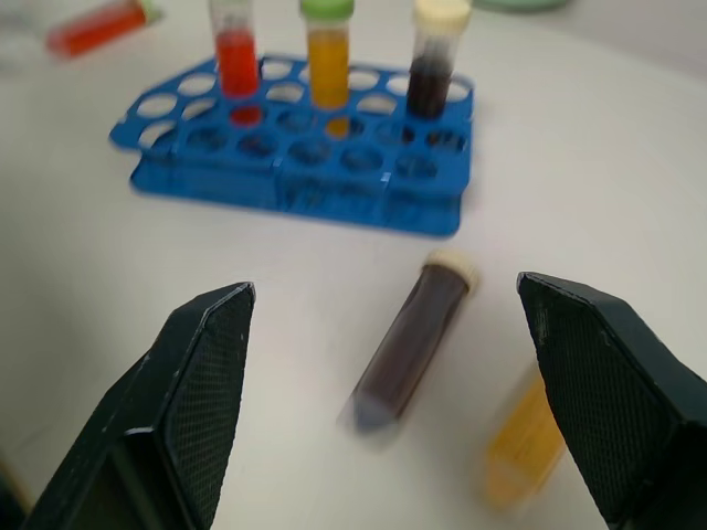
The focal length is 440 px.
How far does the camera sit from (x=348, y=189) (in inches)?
11.23

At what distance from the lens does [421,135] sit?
29.0 centimetres

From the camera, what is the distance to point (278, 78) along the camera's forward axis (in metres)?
0.33

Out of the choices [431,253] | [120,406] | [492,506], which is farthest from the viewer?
[431,253]

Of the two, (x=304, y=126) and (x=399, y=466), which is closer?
(x=399, y=466)

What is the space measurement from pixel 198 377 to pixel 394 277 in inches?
8.01

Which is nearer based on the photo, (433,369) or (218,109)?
(433,369)

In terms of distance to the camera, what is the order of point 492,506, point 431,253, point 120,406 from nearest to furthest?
point 120,406 → point 492,506 → point 431,253

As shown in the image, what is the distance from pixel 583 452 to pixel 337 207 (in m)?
0.23

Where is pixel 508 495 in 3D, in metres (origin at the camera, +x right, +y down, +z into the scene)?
(0.067, 0.098, 0.181)

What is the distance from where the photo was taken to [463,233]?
0.935 ft

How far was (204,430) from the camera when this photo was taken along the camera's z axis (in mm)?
69

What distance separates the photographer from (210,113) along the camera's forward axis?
306 millimetres

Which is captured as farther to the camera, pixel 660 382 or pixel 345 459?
pixel 345 459

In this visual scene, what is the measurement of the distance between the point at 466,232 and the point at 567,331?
0.21 meters

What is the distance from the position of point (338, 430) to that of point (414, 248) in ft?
0.40

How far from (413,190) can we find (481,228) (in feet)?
0.18

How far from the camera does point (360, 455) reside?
0.670ft

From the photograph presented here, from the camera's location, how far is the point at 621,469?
0.07 metres

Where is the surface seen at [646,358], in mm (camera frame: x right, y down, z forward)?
(44, 14, 64)

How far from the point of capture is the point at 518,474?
18.0 cm

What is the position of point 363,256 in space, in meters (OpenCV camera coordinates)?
(0.010, -0.004, 0.273)
